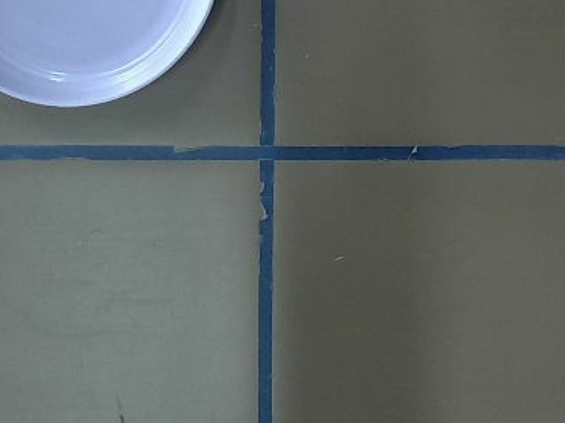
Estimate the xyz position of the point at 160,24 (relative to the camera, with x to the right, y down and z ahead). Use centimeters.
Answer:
(-8.1, -12.4, 46.3)

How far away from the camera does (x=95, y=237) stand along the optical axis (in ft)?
1.60

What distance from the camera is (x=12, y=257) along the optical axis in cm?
48.9

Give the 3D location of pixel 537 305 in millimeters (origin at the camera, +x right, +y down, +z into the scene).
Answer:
(181, 67, 508)

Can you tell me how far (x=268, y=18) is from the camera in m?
0.47

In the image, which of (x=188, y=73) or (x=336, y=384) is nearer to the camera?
(x=188, y=73)

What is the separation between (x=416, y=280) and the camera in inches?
19.76

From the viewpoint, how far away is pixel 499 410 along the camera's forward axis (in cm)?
51.8

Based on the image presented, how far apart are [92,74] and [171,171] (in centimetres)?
8.3

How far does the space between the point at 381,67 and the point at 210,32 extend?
0.389 ft

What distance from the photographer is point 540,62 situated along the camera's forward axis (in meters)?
0.48

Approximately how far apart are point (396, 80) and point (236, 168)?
125 mm

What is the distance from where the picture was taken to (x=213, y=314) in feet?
1.64

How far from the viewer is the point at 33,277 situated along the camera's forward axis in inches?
19.35

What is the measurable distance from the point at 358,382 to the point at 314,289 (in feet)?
0.25

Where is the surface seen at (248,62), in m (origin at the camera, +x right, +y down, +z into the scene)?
(-0.023, -0.102, 0.476)

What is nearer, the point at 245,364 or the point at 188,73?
the point at 188,73

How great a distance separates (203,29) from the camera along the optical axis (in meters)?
0.47

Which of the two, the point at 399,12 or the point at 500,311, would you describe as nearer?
the point at 399,12

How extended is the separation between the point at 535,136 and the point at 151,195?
10.58 inches
